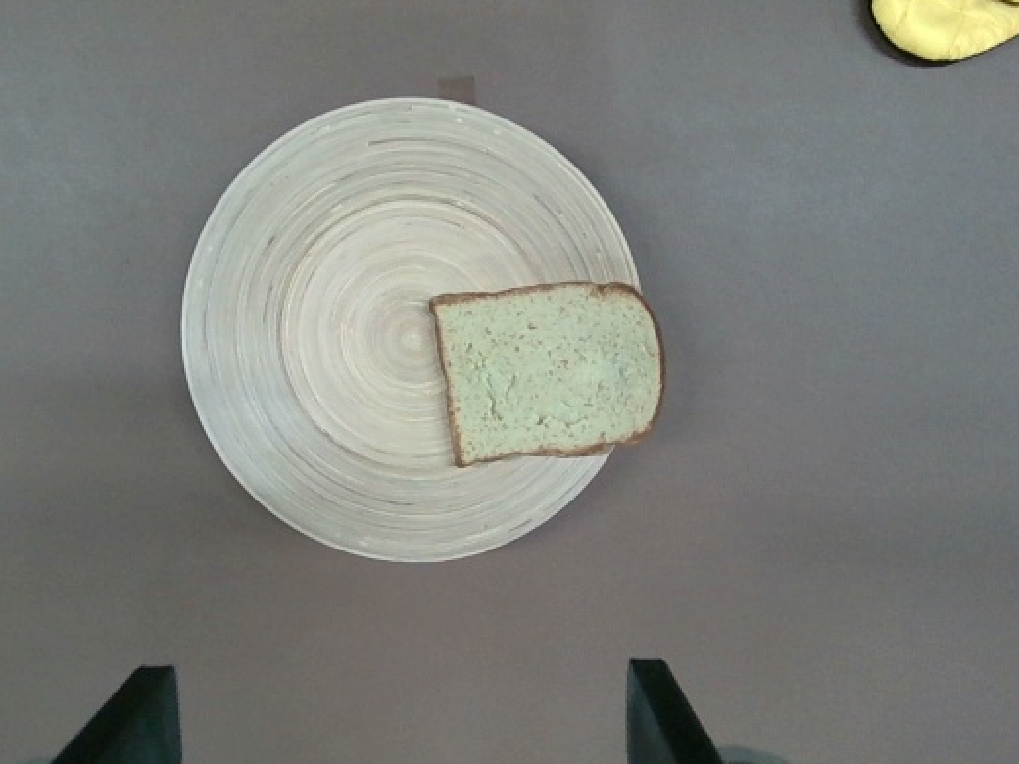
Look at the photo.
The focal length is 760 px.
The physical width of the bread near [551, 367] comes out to 0.140 metres.
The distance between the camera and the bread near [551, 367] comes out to 0.484 metres.
